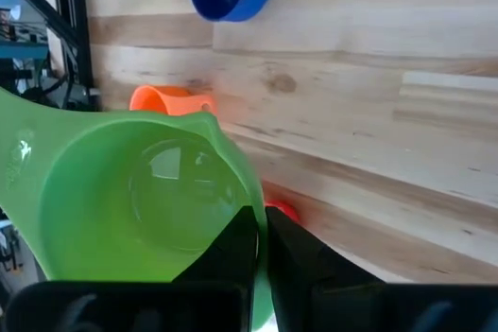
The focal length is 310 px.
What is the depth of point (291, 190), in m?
0.335
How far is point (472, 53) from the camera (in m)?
0.209
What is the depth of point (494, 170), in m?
0.217
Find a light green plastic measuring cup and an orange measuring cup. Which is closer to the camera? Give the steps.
Light green plastic measuring cup: at (120, 187), depth ≈ 13.8 cm
Orange measuring cup: at (168, 99), depth ≈ 34.9 cm
Comparison: 13.8 < 34.9
Closer: light green plastic measuring cup
